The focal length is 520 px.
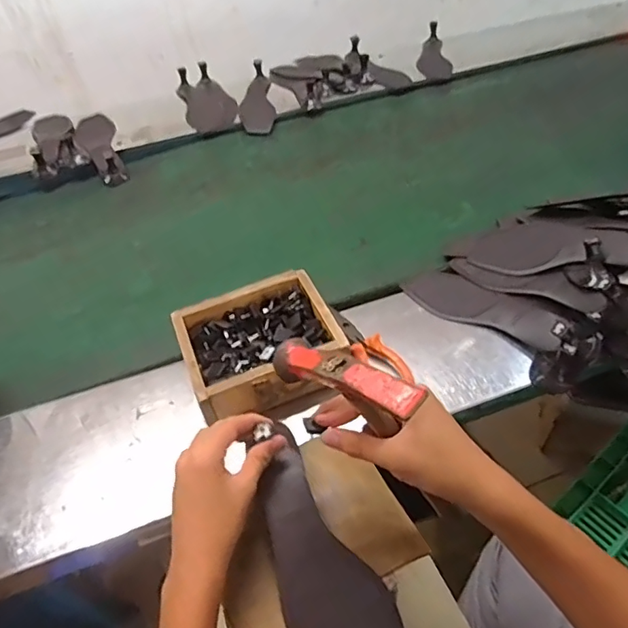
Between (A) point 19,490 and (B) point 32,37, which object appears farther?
(B) point 32,37

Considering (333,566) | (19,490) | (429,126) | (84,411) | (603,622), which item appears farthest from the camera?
(429,126)

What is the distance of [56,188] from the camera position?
3.340ft

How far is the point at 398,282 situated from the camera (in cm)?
73.9

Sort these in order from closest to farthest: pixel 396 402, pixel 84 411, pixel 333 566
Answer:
pixel 396 402 < pixel 333 566 < pixel 84 411

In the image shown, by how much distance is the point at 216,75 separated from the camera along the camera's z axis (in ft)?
6.153

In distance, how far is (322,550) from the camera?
44.6 cm

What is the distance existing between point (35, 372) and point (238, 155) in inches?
22.22

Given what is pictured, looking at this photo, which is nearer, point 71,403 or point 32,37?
point 71,403

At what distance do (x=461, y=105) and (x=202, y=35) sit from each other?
111.7 cm

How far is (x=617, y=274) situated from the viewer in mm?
624

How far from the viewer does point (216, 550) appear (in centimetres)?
40.5

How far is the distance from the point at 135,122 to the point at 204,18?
2.904 ft

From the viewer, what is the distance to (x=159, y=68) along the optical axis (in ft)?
5.969

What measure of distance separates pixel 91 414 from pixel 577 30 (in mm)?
1442

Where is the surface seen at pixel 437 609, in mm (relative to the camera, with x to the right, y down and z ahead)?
(132, 318, 560)

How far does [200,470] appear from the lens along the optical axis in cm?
42.8

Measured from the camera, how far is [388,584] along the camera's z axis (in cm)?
45.1

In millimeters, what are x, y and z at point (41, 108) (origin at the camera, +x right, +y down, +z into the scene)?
(-794, -599, 1518)

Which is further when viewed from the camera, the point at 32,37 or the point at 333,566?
the point at 32,37

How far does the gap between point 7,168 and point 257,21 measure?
108.9cm

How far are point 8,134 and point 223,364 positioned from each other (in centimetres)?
83.3

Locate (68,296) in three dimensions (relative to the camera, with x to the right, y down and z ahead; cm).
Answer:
(-38.6, -2.7, 82.2)
